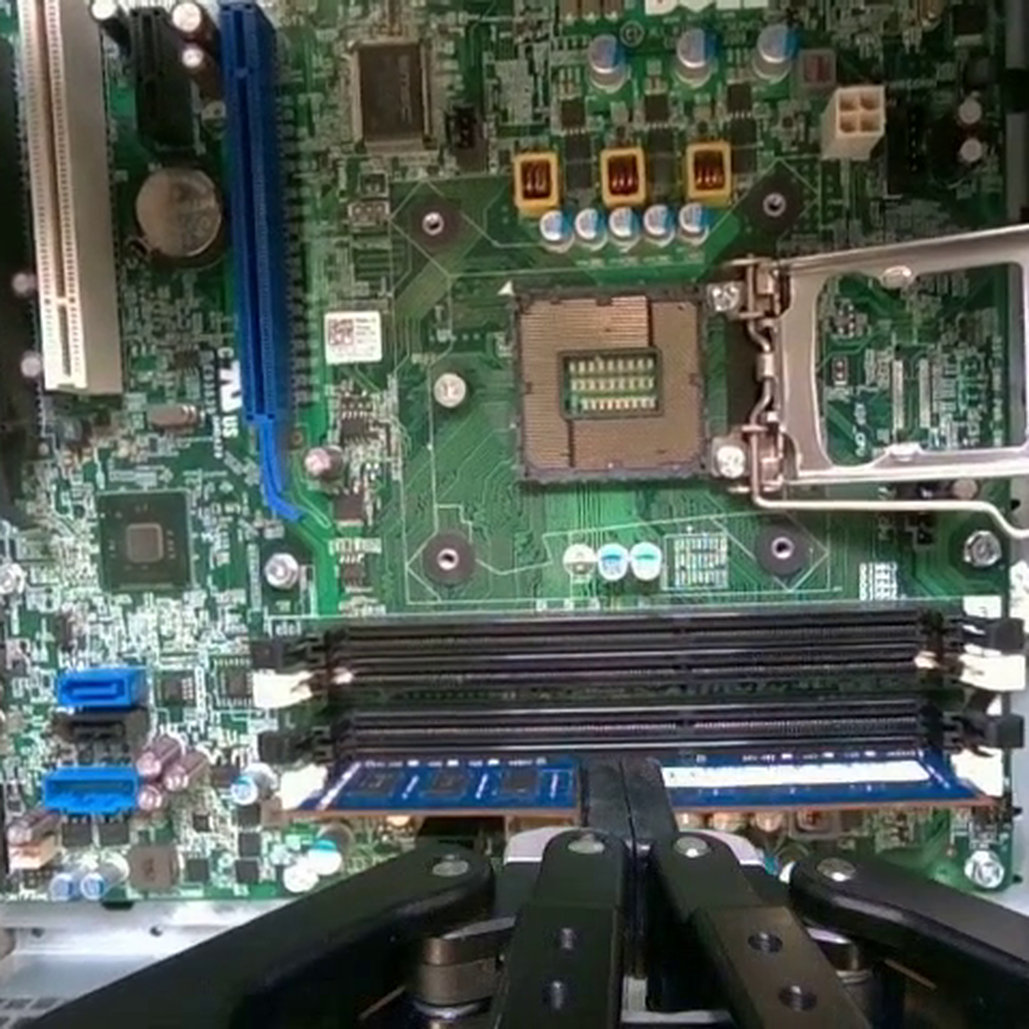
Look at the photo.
Question: Before I do anything, I need to know how wide the CPU socket is. Tell me briefly.
Answer: Looks like 4.1 cm.

Question: I'd like to know the distance between the CPU socket @ (614, 384) and the green motherboard @ (410, 515). Tell me briefly.
Answer: Close to 5.5 cm.

Question: What depth does the camera see the ram at? Answer in a sentence.
Answer: That's 18.2 cm.

Question: Estimate how far the white end clips @ (978, 667) lies from the ram @ (455, 781) in the physical scene. Answer in a sentence.
Answer: That's roughly 11.2 cm.

